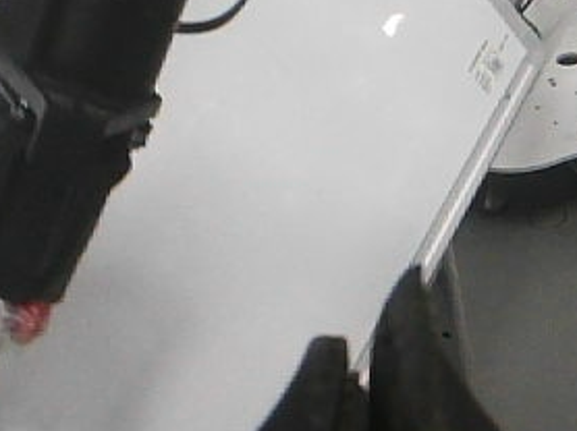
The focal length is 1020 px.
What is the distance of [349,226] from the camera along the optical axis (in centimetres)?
60.9

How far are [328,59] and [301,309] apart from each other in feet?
0.561

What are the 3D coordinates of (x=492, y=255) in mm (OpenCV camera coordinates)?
(358, 71, 1762)

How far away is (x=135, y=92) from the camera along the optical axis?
1.228 feet

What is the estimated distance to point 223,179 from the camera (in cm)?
55.1

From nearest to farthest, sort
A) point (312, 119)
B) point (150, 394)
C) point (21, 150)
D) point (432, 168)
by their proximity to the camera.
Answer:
point (21, 150) → point (150, 394) → point (312, 119) → point (432, 168)

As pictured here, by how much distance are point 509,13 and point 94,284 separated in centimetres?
48.9

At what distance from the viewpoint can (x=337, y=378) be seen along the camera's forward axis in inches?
4.31

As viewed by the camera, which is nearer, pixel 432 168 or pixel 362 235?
pixel 362 235

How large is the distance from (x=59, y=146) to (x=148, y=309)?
153mm

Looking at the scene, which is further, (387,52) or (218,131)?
(387,52)

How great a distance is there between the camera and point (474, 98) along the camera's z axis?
29.75 inches

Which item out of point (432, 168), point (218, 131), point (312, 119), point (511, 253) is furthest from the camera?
point (511, 253)

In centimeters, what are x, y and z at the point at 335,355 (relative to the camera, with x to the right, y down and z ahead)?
(0.5, 1.6, 11.5)

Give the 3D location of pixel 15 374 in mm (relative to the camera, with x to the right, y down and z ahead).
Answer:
(-116, 68, 454)

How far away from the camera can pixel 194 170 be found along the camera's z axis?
0.540m

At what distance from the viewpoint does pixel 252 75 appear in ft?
1.933

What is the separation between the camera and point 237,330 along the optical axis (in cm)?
52.9

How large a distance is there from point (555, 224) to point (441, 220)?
3.828 feet

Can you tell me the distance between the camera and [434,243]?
663 millimetres

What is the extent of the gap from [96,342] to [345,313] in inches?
6.37

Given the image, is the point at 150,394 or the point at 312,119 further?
the point at 312,119

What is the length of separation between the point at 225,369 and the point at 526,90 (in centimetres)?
42.1
